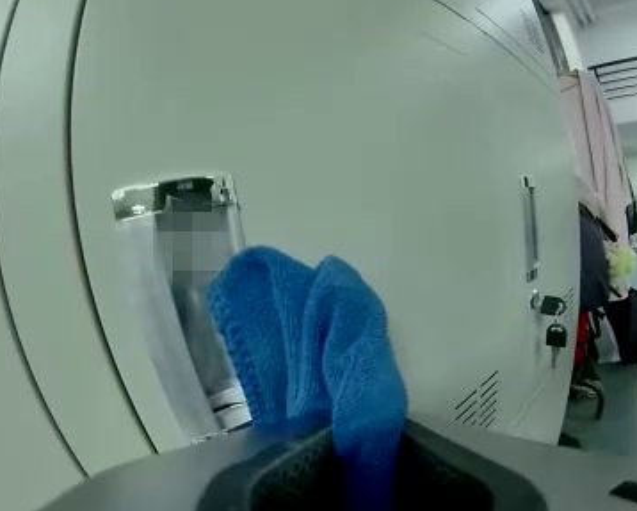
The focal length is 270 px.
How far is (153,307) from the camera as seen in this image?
8.5cm

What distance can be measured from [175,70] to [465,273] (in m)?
0.193

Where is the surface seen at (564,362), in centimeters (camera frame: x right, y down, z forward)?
(42.5, 18.1, 32.8)

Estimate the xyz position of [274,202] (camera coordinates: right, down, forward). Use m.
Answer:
(-0.017, -0.021, 0.108)

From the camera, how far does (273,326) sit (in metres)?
0.099

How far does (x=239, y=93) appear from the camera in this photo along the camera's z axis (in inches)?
3.95

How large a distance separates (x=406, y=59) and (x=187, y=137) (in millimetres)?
137

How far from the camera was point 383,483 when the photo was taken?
7.1cm

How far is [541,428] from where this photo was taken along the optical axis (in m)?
0.295

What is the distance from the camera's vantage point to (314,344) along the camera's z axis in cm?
9.5

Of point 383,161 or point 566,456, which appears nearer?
point 566,456

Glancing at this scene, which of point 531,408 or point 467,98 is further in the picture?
point 531,408

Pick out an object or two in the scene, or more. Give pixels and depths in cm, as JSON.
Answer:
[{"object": "blue cloth", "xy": [315, 348], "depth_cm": 9.5}]

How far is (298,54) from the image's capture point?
0.368 feet

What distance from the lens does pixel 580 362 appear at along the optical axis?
2.187 ft

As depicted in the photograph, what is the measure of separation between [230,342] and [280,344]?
19 mm

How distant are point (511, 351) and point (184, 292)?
0.273 metres

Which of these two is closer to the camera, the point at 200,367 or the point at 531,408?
the point at 200,367
